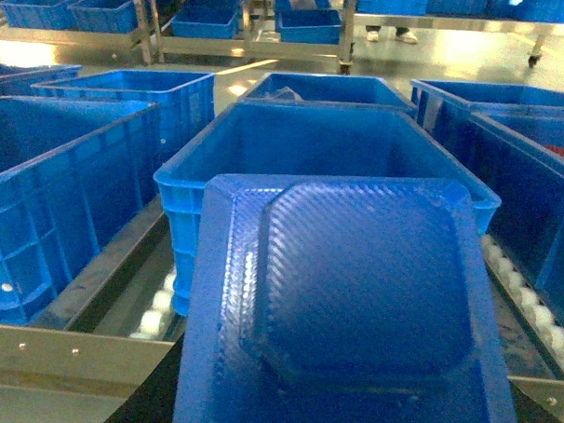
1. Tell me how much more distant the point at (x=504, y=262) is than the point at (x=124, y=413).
The gap is 469 millimetres.
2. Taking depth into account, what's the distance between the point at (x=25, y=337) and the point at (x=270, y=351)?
Just about 410 millimetres.
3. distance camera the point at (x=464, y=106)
Maybe 730 millimetres.
